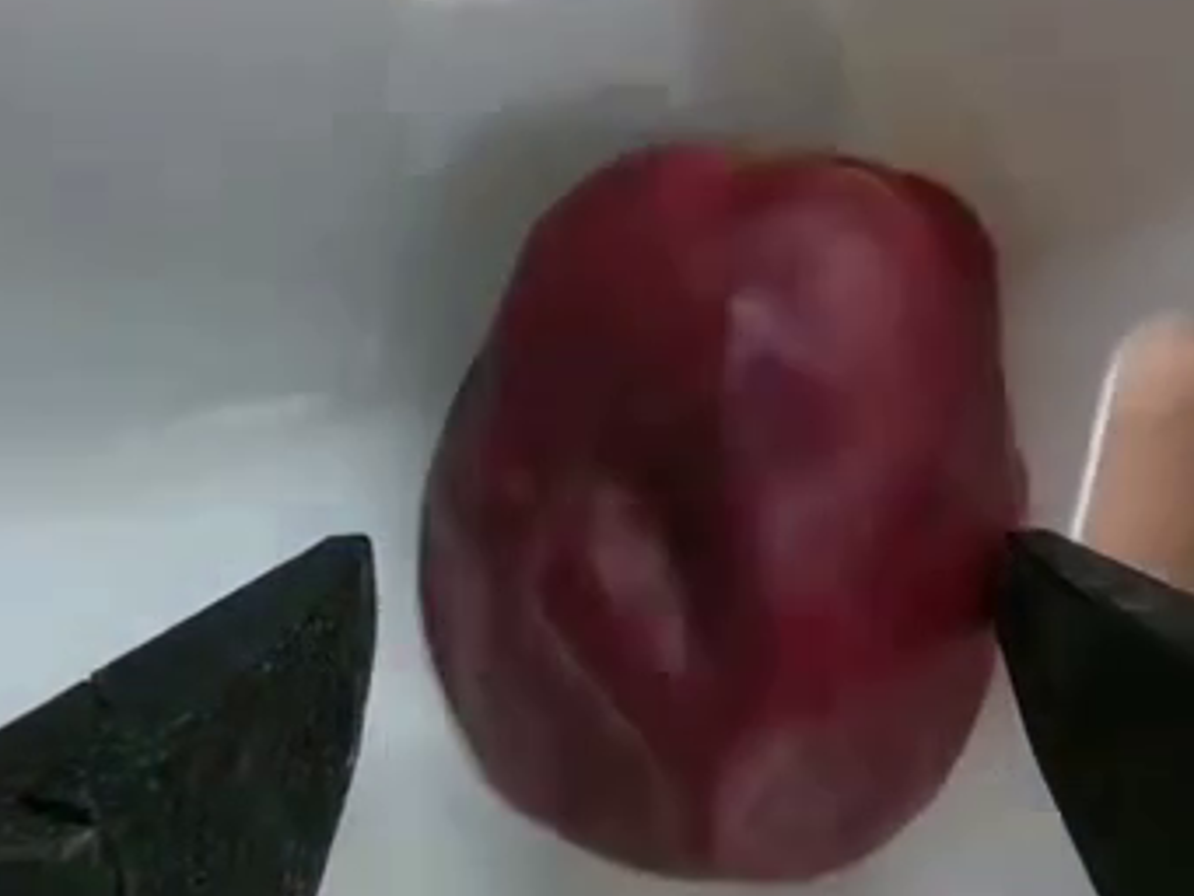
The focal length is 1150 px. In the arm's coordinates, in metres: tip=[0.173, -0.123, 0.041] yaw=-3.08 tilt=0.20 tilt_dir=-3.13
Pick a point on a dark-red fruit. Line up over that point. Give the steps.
Dark-red fruit: at (716, 565)
Spot straight below the gripper: (717, 595)
Error right in the picture ~ -0.001 m
Error up in the picture ~ 0.004 m
Picture right, in the arm's axes = (cos(yaw), sin(yaw)) = (cos(-3.08), sin(-3.08)) = (-0.998, -0.062)
Picture up, in the arm's axes = (-sin(yaw), cos(yaw)) = (0.062, -0.998)
Move = error right * picture right + error up * picture up = -0.001 * (-0.998, -0.062) + 0.004 * (0.062, -0.998) = (0.001, -0.004) m
Goal = tip + move = (0.173, -0.123) + (0.001, -0.004) = (0.174, -0.127) m
Length of the move = sqrt(0.001**2 + (-0.004)**2) = 0.004 m
Lined up to begin with (within 0.02 m)? 0.004 < 0.02, so yes
